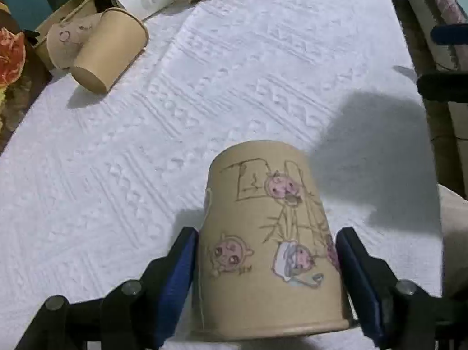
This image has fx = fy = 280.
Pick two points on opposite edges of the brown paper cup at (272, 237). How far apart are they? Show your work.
True size ≈ 4.9 cm
Edge pixels: (199, 243), (330, 234)
Size in pixels = √((330 - 199)² + (243 - 234)²) = 131 px
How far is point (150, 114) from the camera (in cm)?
22.9
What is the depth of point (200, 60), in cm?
26.1
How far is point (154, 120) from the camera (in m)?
0.224
